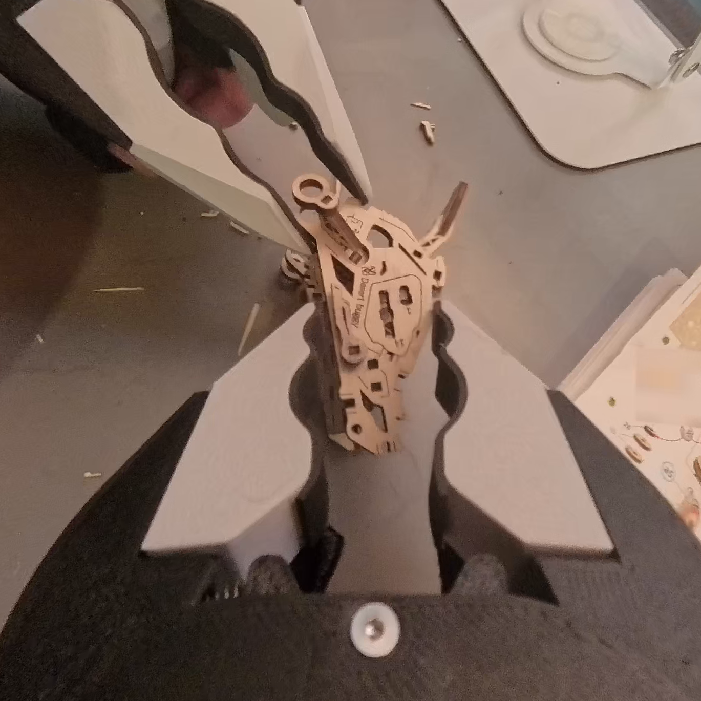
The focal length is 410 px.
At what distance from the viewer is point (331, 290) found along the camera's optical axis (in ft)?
0.488

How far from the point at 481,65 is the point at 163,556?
13.32 inches

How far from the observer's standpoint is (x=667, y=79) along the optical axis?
0.271 meters

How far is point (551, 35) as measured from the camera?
28.2cm

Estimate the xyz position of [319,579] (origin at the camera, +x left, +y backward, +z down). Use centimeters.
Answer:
(1.1, -16.0, 8.7)

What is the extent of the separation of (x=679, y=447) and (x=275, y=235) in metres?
0.192

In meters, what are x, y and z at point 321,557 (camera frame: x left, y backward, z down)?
(0.010, -0.162, 0.080)

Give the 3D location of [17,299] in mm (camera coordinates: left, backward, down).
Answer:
(145, -193, -22)

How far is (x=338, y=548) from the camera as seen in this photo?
164mm

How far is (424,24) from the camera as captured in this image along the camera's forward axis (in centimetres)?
29.2

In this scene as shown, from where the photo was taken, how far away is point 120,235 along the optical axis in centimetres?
20.9

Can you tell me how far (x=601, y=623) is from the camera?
5.2 centimetres

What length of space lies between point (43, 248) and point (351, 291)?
15.4 centimetres

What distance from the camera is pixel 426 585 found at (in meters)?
0.161

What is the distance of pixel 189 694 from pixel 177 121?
145mm

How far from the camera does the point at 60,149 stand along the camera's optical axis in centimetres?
22.5
